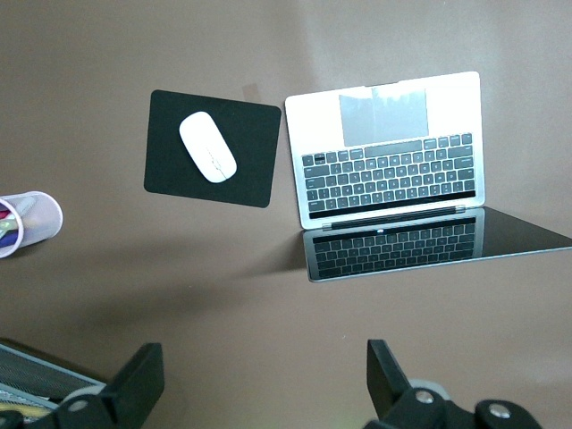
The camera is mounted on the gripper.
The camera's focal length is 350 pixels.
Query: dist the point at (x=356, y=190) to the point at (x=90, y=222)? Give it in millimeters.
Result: 441
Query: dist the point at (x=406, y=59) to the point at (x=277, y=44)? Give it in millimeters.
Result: 199
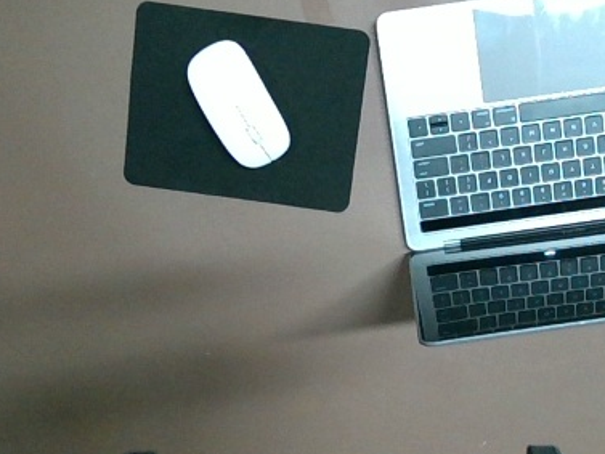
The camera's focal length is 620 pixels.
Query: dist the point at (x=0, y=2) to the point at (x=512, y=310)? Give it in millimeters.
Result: 507
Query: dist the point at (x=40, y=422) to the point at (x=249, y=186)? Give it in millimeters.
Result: 314
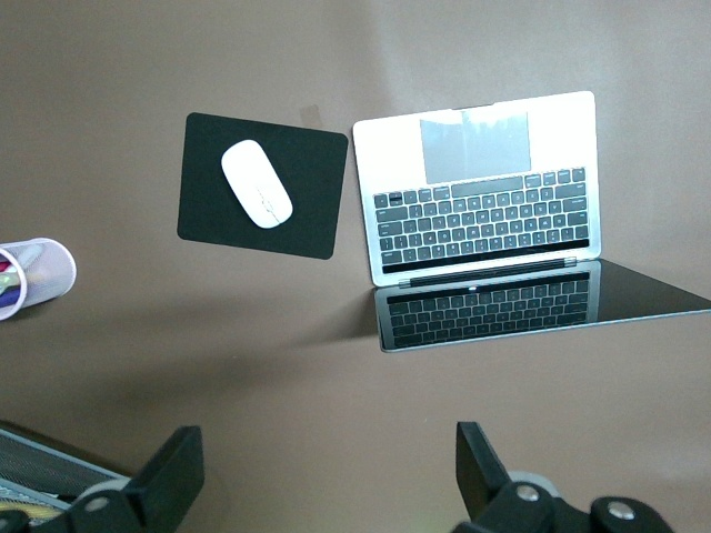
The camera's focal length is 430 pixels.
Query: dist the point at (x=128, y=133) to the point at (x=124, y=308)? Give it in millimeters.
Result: 229
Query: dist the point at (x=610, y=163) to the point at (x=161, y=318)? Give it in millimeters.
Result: 624
